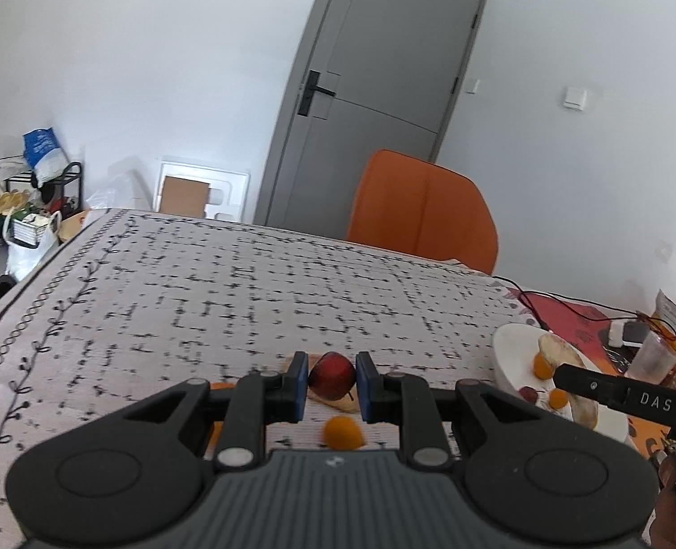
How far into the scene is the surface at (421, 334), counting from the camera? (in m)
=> Looks like 0.354 meters.
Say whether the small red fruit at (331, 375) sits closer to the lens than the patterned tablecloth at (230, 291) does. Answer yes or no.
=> yes
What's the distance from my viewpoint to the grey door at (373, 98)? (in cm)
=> It's 151.2 centimeters away.
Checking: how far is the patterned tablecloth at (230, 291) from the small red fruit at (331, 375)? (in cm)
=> It's about 22.1 centimeters.
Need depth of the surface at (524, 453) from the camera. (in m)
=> 0.054 meters.
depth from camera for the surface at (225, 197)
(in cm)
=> I'd estimate 157.8 centimeters.
